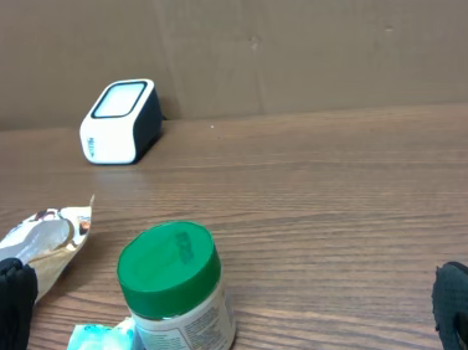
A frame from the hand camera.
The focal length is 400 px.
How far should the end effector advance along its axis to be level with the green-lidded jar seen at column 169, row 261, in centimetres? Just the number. 12.8
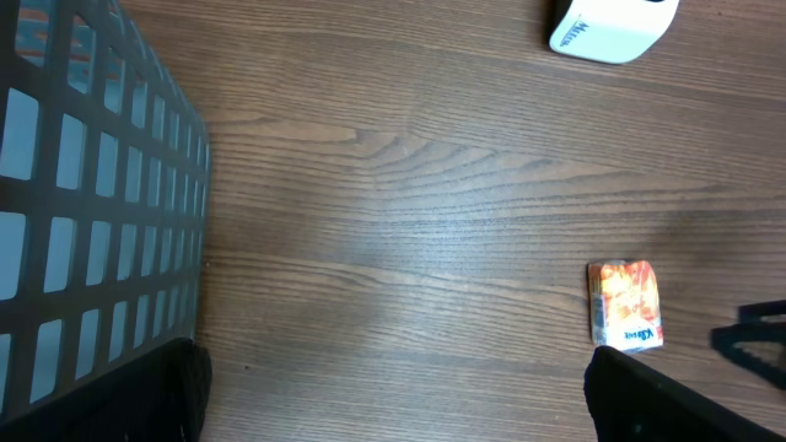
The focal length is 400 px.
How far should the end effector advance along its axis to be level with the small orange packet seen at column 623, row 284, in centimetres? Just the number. 22.0
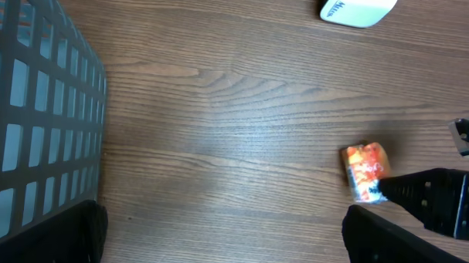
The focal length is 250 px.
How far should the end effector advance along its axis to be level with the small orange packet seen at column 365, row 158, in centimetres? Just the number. 22.4
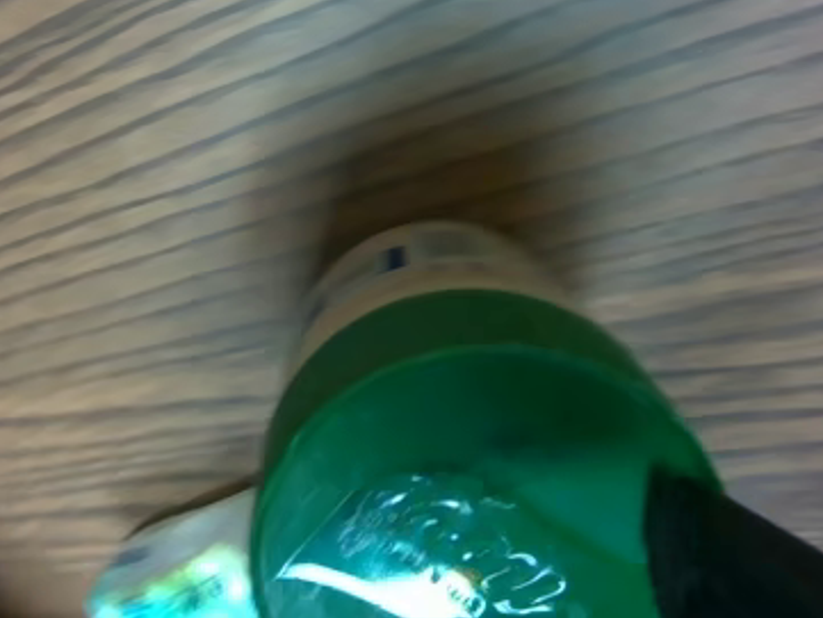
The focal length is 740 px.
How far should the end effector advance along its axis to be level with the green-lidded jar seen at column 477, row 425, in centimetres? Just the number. 0.9
